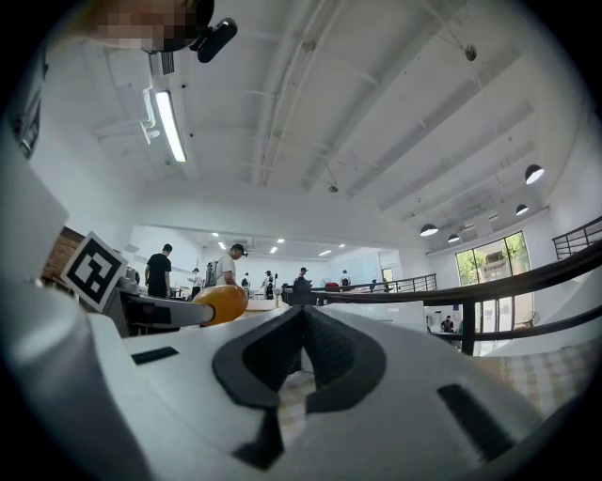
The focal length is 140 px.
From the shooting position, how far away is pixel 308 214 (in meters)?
3.75

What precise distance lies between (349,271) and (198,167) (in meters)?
6.23

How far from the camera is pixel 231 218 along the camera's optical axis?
302.9 centimetres

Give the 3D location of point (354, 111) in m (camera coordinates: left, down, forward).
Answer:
(-0.892, -2.142, 1.866)

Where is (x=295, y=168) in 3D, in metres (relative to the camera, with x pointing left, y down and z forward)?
(0.144, -1.612, 3.163)

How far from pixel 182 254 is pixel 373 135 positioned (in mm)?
7365

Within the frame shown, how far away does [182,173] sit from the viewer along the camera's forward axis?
8.582ft

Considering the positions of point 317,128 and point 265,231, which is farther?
point 265,231

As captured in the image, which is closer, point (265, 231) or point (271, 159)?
point (271, 159)

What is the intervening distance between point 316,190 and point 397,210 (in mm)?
3191

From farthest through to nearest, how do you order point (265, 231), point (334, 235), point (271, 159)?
point (334, 235), point (265, 231), point (271, 159)

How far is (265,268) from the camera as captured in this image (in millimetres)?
5898

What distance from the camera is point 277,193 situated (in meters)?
3.56

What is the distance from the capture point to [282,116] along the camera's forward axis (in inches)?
74.46

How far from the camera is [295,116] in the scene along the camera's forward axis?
1970 millimetres

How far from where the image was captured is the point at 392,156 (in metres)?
2.69

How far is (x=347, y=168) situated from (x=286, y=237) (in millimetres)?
2289

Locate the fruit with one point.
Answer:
(219, 303)
